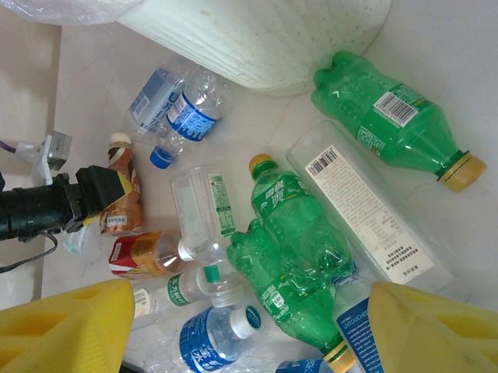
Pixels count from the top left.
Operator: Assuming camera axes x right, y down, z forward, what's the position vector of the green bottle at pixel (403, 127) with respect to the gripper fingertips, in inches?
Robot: (4.8, -3.2, 5.8)
